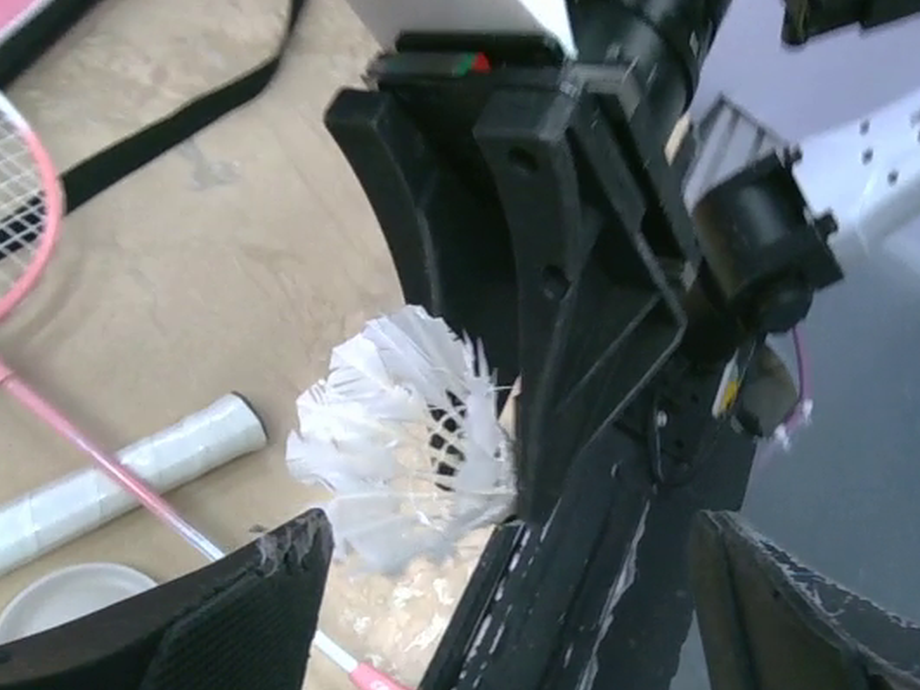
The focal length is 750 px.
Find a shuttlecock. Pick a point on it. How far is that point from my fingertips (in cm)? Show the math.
Where the fingertips would meet: at (526, 528), depth ≈ 14.8 cm
Shuttlecock: at (399, 442), depth ≈ 20.3 cm
Forward = object depth - fingertip depth = 20.3 - 14.8 = 5.5 cm
Right of the fingertips ≈ -3.8 cm
Down from the fingertips ≈ -1.4 cm
Distance = sqrt(forward^2 + right^2 + down^2) = sqrt(5.5^2 + (-3.8)^2 + (-1.4)^2) = 6.8 cm
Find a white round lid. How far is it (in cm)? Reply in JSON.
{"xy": [77, 590], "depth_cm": 31.3}
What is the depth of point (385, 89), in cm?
18.6
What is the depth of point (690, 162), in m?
0.647
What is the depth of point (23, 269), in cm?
36.5
